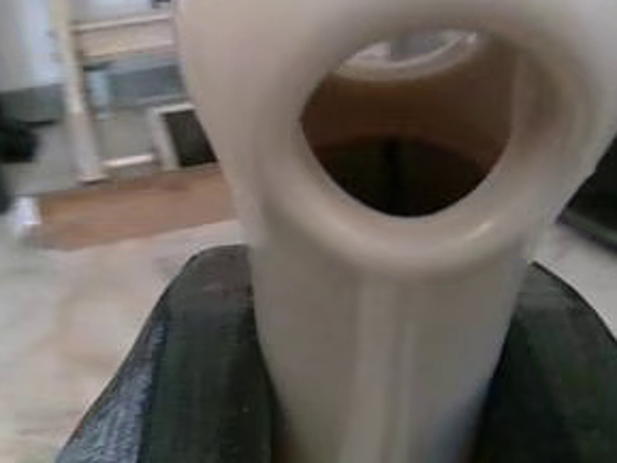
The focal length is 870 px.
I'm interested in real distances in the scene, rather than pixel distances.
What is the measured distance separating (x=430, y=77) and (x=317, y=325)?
0.021 m

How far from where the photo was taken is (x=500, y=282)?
0.067 m

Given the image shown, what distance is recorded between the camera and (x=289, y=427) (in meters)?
0.076

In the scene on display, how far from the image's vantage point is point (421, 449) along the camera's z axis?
0.076 meters

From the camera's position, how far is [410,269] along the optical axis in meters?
0.062

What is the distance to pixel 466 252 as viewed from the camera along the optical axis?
0.062 metres

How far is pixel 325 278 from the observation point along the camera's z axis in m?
0.063

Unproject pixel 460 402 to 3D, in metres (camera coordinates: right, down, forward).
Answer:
(0.013, 0.014, 0.073)

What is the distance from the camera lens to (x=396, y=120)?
0.219 ft

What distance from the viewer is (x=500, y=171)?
64 millimetres

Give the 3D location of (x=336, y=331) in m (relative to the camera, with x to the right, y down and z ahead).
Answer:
(0.002, 0.008, 0.066)

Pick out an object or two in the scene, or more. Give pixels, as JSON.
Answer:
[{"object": "cream broom handle", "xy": [406, 33]}]
